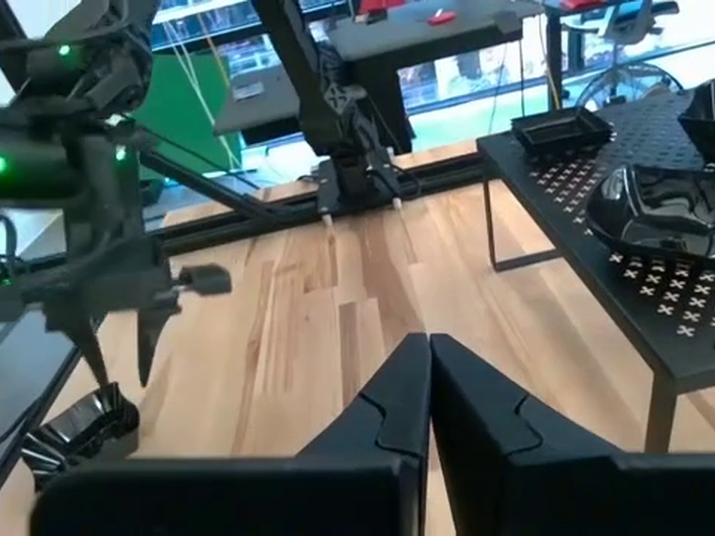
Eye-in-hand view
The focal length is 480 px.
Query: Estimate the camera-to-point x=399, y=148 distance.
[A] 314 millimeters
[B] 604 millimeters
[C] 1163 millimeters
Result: C
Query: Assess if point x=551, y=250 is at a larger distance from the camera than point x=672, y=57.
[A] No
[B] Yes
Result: A
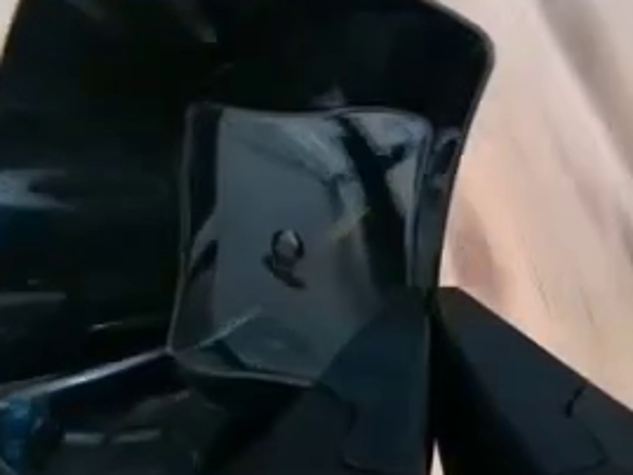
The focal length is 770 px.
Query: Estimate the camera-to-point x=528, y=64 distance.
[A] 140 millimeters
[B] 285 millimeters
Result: B
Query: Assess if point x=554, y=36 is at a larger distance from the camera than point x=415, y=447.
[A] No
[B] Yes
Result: B
